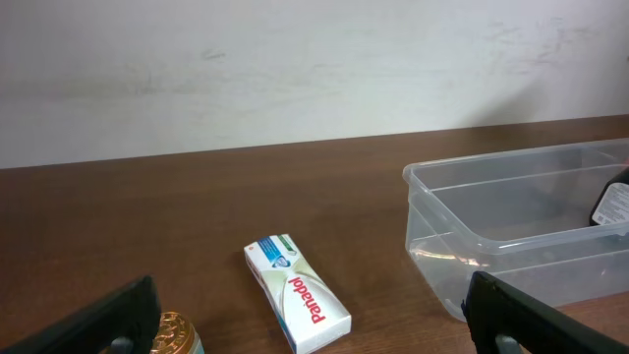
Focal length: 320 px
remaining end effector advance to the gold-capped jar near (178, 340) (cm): 7
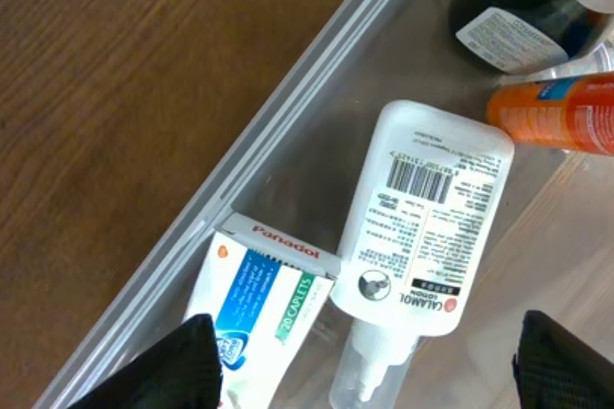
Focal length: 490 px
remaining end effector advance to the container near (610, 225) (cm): 14
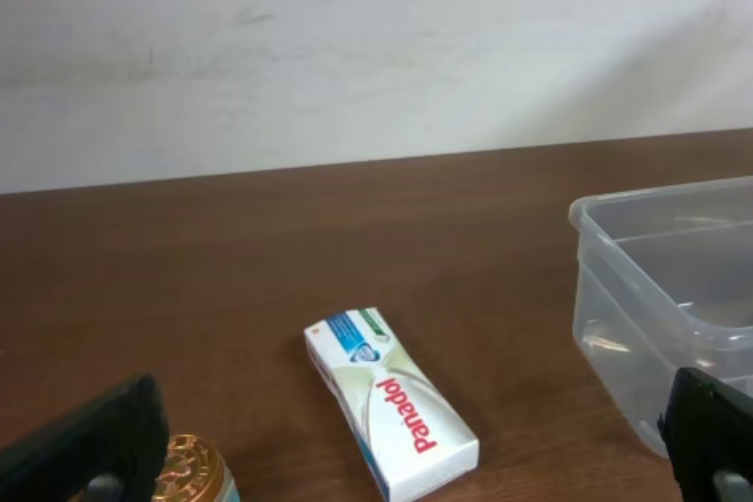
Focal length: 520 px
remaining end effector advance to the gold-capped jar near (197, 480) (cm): 7
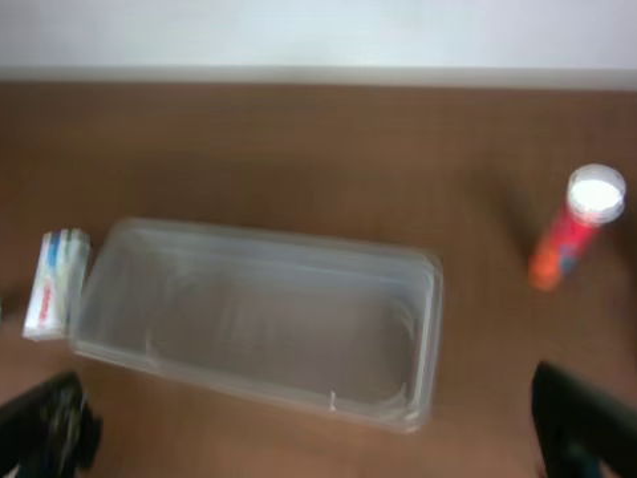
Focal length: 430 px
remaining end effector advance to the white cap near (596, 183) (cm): 23
